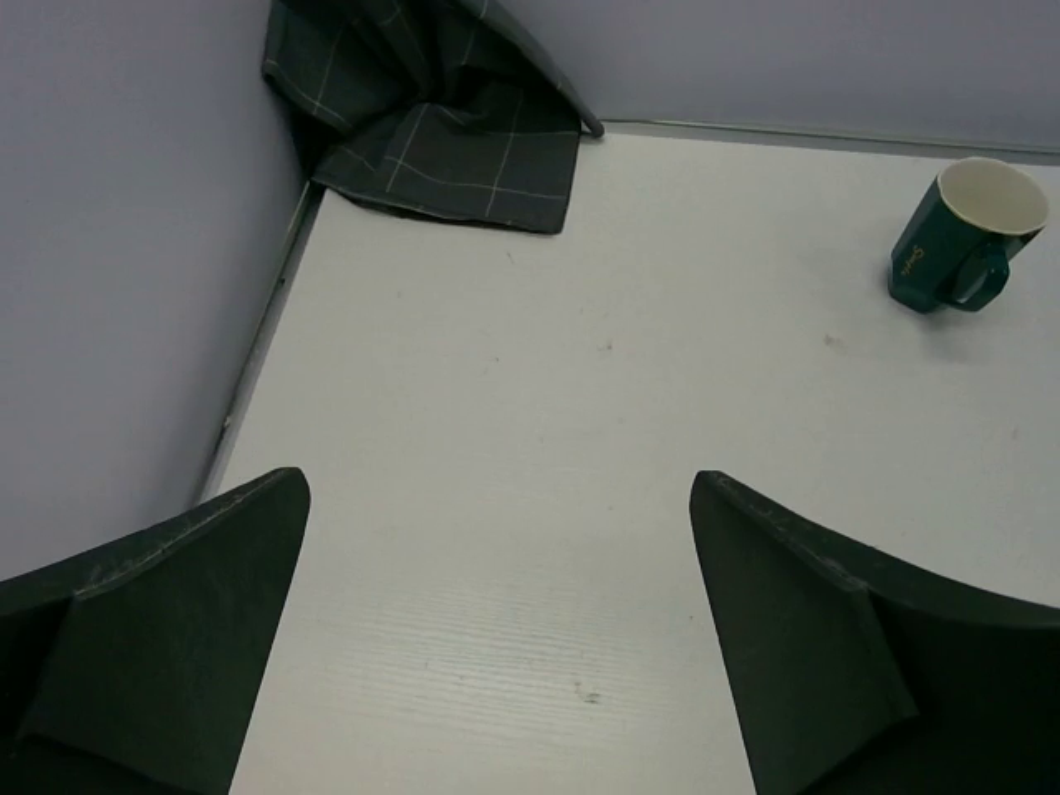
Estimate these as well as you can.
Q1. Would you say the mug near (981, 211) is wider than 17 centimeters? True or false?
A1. false

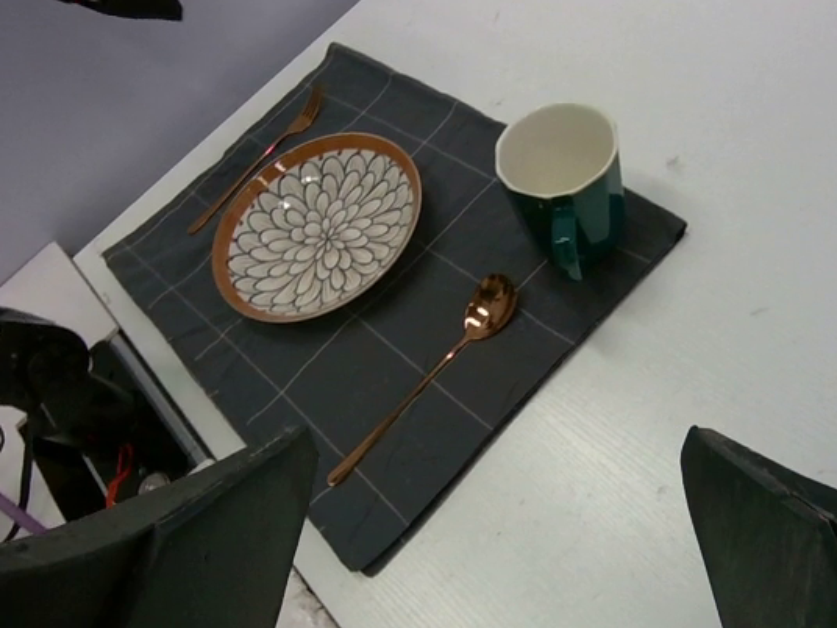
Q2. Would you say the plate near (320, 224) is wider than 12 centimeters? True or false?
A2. true

